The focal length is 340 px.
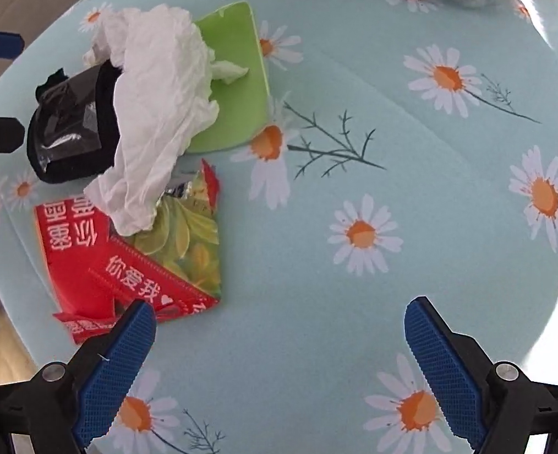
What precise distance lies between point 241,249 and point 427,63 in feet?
0.584

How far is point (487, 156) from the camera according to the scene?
0.182 metres

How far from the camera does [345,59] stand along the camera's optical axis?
0.205 meters

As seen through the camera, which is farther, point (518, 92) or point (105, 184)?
point (518, 92)

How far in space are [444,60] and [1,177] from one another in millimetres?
355

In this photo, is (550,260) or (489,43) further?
(489,43)

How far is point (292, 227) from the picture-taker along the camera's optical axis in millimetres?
181

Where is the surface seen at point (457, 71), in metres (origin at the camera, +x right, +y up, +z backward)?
(0.127, 0.108, -0.198)

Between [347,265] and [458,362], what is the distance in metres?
0.099

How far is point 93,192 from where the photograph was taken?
154 millimetres

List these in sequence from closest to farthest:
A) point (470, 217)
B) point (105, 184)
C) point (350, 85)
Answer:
point (105, 184), point (470, 217), point (350, 85)

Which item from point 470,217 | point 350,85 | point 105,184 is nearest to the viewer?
point 105,184

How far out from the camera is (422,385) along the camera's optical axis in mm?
155

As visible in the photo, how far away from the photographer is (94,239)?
0.548 ft

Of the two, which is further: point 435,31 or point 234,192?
point 435,31

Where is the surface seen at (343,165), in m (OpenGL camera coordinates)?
(0.036, 0.035, -0.187)

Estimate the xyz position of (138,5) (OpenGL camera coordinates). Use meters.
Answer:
(-0.126, 0.197, -0.238)

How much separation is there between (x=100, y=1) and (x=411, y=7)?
29.2cm

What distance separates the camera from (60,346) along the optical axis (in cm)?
17.3

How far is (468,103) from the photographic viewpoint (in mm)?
191

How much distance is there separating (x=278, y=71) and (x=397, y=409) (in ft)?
0.704

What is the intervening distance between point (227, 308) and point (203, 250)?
34mm

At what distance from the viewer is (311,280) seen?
17.3cm
